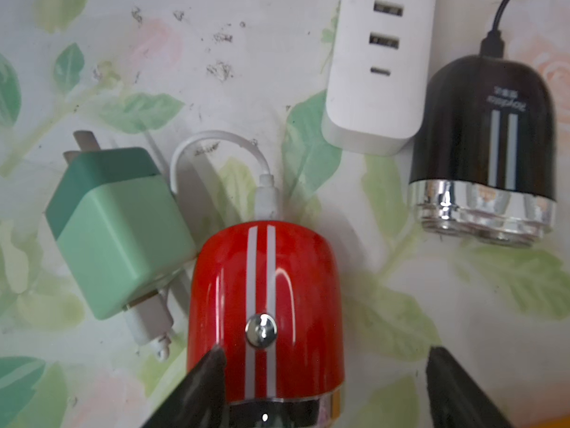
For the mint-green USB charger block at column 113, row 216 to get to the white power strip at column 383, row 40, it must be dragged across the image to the right.
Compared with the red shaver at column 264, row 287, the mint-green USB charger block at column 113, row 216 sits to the left in the photo.
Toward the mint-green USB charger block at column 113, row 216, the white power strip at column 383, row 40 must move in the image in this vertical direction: down.
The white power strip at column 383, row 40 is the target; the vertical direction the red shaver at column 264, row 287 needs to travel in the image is up.
